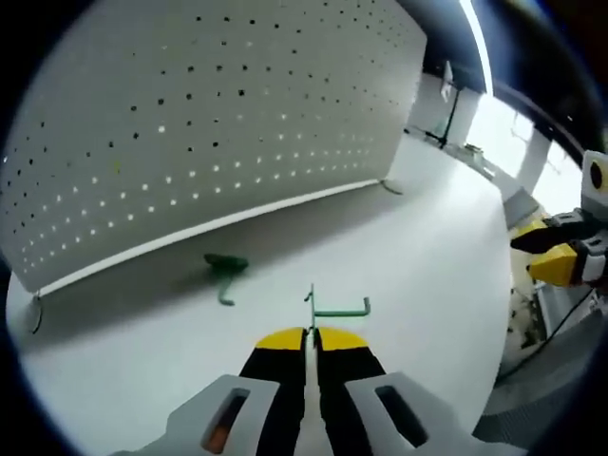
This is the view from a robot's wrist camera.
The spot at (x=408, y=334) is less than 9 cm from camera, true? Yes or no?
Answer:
no
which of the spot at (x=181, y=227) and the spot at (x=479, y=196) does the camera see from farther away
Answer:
spot at (x=479, y=196)
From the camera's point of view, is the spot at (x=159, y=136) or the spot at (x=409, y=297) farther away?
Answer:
spot at (x=409, y=297)
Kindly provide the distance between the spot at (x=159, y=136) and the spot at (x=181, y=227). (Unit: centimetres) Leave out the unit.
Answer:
11
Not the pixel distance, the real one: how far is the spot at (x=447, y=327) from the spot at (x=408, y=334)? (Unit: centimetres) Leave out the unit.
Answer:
6
